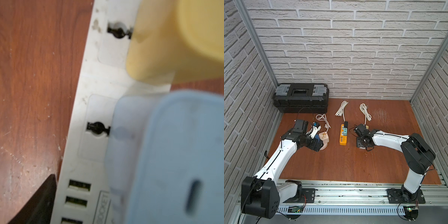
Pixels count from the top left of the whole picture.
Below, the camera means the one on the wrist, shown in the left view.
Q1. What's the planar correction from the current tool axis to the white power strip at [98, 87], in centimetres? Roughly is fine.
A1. 0 centimetres left; 7 centimetres up.

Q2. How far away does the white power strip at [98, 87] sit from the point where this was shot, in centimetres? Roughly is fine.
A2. Roughly 7 centimetres.

